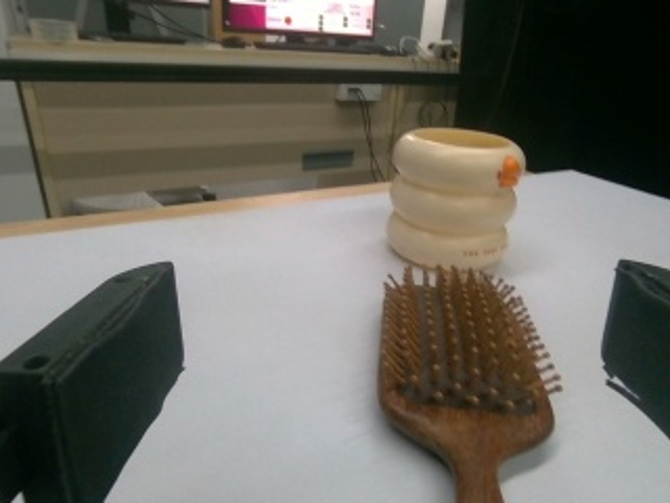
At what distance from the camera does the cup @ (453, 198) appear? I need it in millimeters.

333 mm

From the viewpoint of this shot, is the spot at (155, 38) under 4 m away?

yes

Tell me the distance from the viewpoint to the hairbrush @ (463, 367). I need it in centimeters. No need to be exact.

21 cm

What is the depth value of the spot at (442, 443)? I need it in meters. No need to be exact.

0.18 m

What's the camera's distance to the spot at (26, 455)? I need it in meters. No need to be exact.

0.06 m

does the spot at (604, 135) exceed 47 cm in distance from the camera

yes

